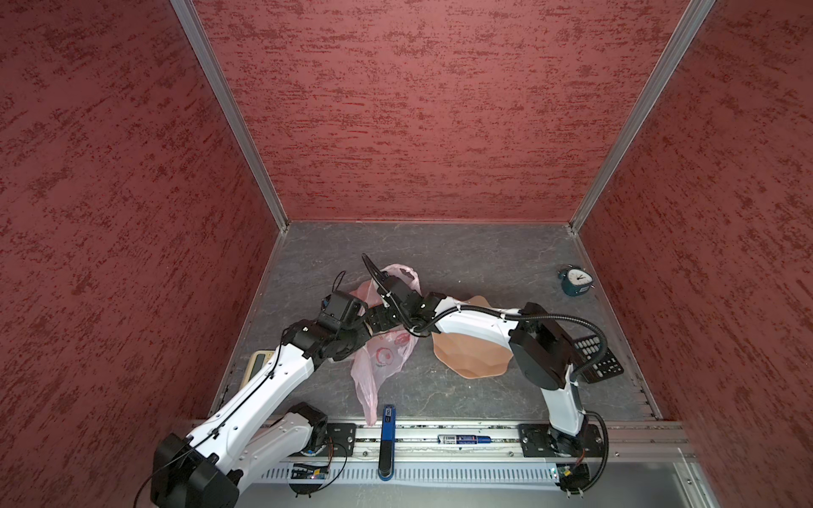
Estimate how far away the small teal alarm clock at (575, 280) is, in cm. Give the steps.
Opposite edges: (563, 268), (587, 291)
Physical span: about 10.4 cm
Span in pixels = sqrt((587 - 563)^2 + (291 - 268)^2) = 33 px
Focal length: about 310 px
Distance from the camera = focal length * physical span / span in pixels = 310 * 10.4 / 33 = 97.7 cm
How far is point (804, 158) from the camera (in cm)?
53.8
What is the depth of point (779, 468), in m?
0.572
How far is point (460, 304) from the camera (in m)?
0.622
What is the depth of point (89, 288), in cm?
52.7
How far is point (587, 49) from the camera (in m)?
0.793
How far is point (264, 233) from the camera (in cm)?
114.0
